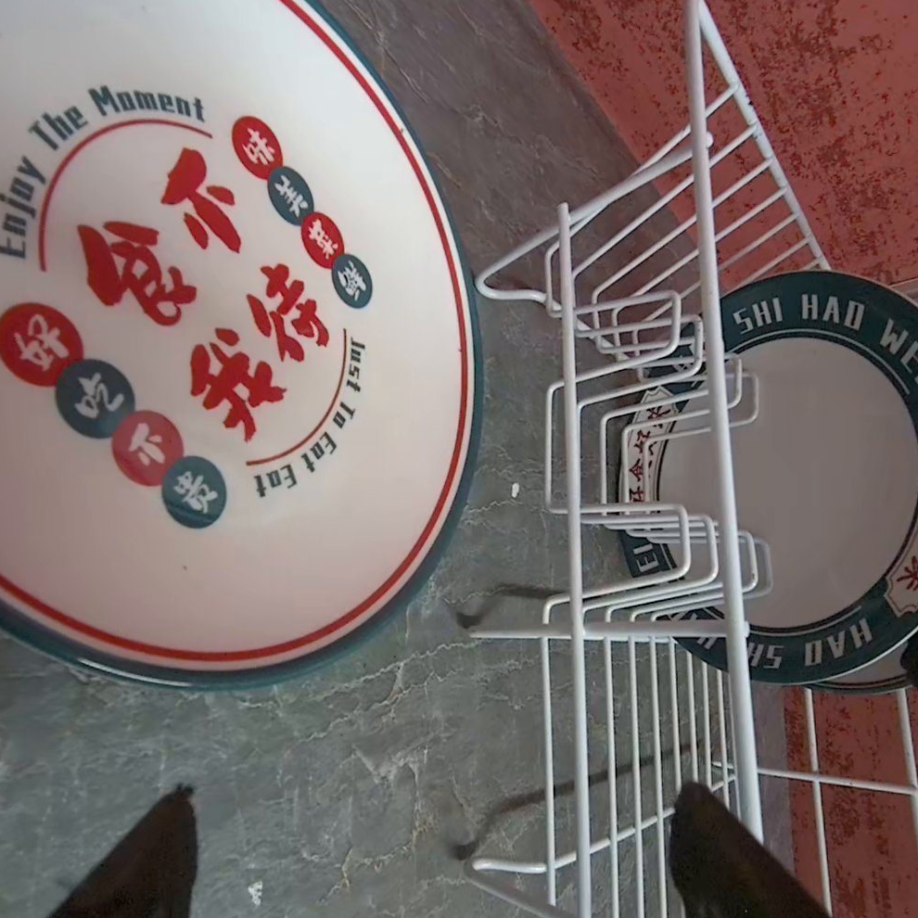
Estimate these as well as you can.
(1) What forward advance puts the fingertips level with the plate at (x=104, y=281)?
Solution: about 10 centimetres
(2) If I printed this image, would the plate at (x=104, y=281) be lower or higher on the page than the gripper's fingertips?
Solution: higher
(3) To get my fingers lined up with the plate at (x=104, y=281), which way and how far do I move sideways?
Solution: 8 centimetres to the left
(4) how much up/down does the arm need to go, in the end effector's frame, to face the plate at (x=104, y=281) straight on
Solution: 6 centimetres up
